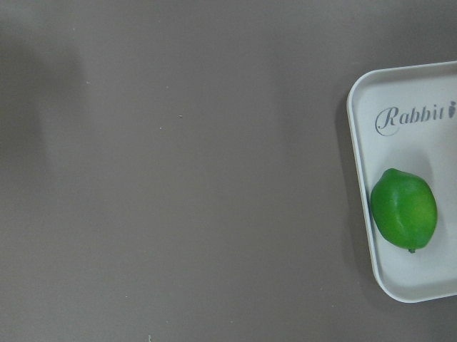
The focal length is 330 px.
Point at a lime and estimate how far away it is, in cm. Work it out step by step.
Location: (404, 209)
Opposite edges: (388, 241), (420, 177)
Size in the image = sqrt((420 - 388)^2 + (241 - 177)^2) = 72 px
Real size: about 6.2 cm
Depth = focal length * real size / size in the image = 330 * 6.2 / 72 = 28.4 cm
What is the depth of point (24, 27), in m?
0.31
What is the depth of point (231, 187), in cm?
31.7
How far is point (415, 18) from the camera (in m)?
0.34
